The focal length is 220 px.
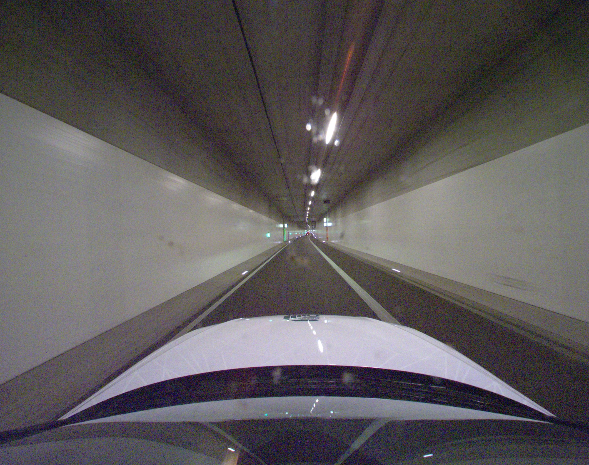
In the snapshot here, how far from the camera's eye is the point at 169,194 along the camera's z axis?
536 cm

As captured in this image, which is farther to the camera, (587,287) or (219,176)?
(219,176)

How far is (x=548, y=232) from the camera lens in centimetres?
390

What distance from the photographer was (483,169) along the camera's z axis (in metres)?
5.20

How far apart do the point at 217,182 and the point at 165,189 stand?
3.37 m

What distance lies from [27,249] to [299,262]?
9.87 m

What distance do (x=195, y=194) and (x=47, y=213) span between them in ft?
13.0

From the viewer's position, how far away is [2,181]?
2.34m

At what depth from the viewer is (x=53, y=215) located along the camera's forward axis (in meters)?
2.81

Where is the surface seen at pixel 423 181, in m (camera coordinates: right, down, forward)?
(4.41, -1.73, 7.81)

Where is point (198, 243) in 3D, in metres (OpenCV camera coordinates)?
(-3.06, 0.36, 6.75)

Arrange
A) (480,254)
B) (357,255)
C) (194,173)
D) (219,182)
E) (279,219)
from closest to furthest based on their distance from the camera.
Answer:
(480,254) < (194,173) < (219,182) < (357,255) < (279,219)

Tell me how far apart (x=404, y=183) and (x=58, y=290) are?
10.2 meters

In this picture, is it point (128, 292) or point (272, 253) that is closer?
point (128, 292)

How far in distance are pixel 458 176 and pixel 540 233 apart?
2.53 m

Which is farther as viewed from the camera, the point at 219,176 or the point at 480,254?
the point at 219,176

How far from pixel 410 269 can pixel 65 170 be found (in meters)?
9.91

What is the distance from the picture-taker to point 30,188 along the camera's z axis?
258 cm

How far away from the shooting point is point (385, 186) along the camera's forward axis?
1121cm

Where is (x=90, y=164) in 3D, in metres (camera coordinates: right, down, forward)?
(-3.16, -1.00, 3.35)

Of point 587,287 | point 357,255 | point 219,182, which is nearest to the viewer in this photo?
point 587,287

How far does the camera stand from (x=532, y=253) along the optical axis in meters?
4.19

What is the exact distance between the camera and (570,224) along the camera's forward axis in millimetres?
3576
